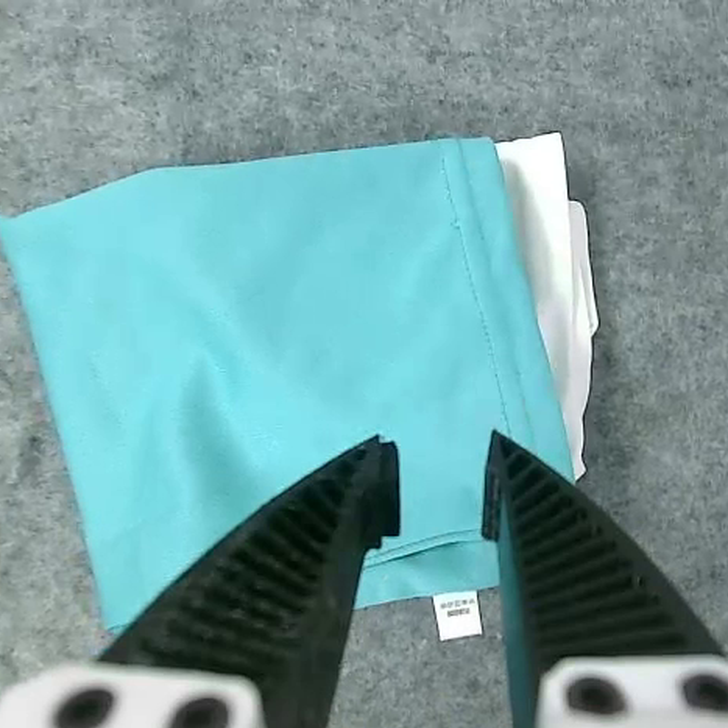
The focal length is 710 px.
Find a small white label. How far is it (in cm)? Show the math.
Position in the image: (454, 616)
Edge pixels: (436, 618), (479, 612)
Apparent size = √((479 - 436)² + (618 - 612)²) = 43 px
Physical size ≈ 1.4 cm
Distance = focal length · physical size / apparent size = 710 · 1.4 / 43 = 23.1 cm
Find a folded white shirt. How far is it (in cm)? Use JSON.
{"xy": [552, 234], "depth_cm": 24.9}
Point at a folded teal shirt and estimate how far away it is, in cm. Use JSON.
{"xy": [250, 345], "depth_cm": 22.4}
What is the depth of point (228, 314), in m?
0.223
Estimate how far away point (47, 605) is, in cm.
26.5
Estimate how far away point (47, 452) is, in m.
0.262
